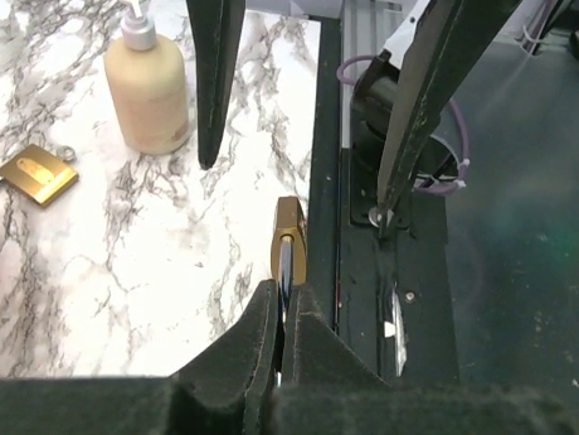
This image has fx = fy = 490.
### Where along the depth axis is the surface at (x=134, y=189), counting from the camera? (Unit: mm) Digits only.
549

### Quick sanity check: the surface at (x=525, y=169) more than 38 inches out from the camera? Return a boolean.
False

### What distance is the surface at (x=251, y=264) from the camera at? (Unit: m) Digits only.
0.517

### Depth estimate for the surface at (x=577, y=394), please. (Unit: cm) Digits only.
48.0

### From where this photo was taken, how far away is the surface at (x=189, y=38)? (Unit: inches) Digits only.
27.1

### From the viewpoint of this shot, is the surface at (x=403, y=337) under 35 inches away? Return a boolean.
True

